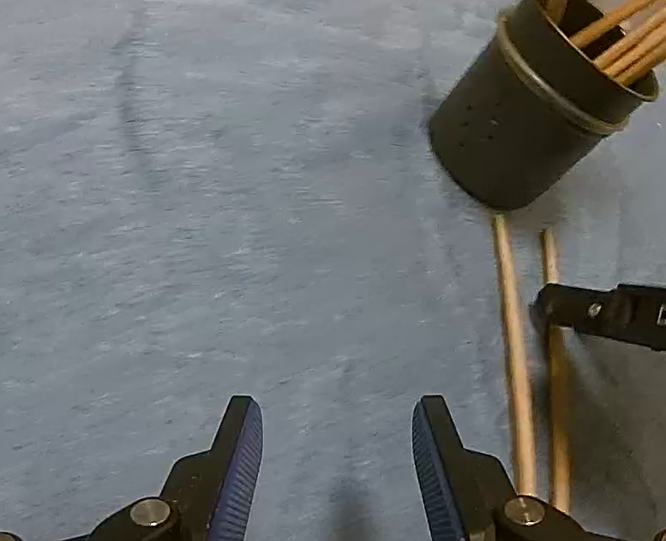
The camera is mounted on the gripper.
The range from the camera to the point at (549,427) is 21.3 cm.
The distance from the camera to the point at (141,127) is 20.4 cm.
The depth offset of the point at (235,44) relative to the point at (416,301) is 3.3 cm.
Of the point at (431,136) and the chopsticks located at (514,338), the camera is closer to the chopsticks located at (514,338).
The point at (146,468) has a depth from the camera of 14.8 cm.
From the viewpoint of this photo, the point at (650,257) is 30.6 cm away.
Between the chopsticks located at (514,338) and the point at (416,301), the distance is 5.0 cm.
